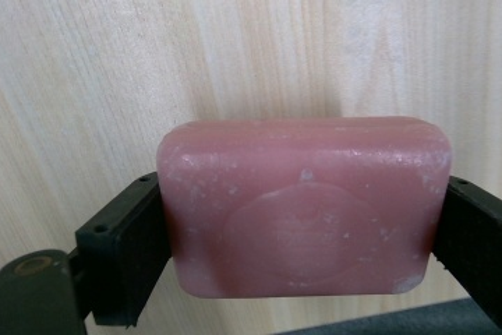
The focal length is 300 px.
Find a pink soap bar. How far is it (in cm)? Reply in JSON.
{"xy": [303, 198], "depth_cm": 7.6}
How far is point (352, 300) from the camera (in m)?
0.164
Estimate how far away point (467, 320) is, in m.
0.171
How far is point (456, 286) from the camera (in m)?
0.165
